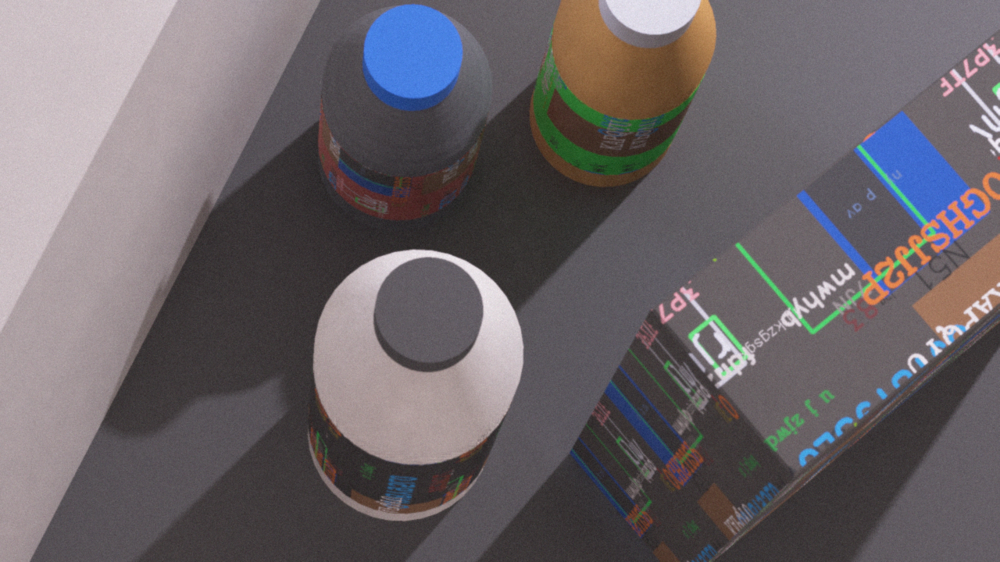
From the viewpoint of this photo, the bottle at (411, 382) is 0.823 metres away.
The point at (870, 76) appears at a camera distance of 1.017 metres.
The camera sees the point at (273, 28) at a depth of 0.933 metres.
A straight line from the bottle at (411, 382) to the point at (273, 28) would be 0.162 metres long.
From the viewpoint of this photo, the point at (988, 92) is 0.795 metres away.
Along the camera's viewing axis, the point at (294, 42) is 0.994 metres out.
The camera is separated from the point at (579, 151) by 0.967 metres.
